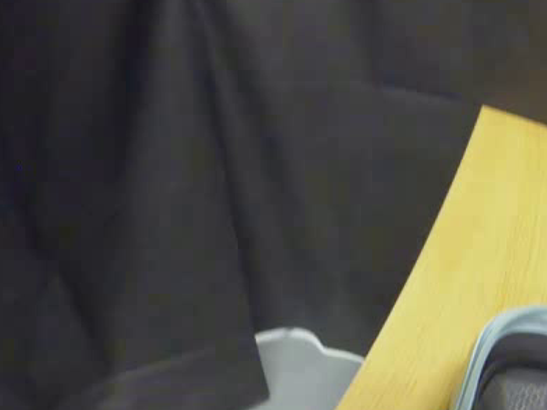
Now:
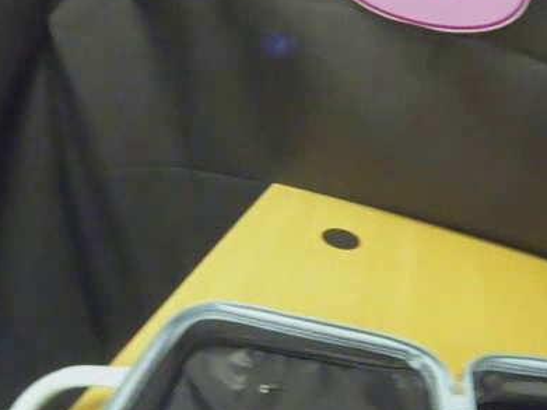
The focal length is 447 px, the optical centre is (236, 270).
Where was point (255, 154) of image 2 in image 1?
[463, 68]
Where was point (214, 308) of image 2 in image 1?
[536, 317]
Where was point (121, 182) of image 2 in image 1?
[287, 100]
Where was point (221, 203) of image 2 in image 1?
[416, 129]
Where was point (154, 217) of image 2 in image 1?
[329, 144]
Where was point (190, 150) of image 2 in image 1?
[378, 61]
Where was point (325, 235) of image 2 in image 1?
out of view
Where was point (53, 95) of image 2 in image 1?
out of view
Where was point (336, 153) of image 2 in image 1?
out of view
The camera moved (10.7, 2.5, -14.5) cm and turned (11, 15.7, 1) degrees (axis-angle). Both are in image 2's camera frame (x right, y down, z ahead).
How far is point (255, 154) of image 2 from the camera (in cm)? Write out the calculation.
Match in image 1: (463, 68)
Lens distortion: too large to triangulate
Depth by eye ~ 69.8 cm
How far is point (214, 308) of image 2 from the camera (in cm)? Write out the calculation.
Match in image 1: (536, 317)
Lens distortion: too large to triangulate
Depth by eye ~ 34.0 cm
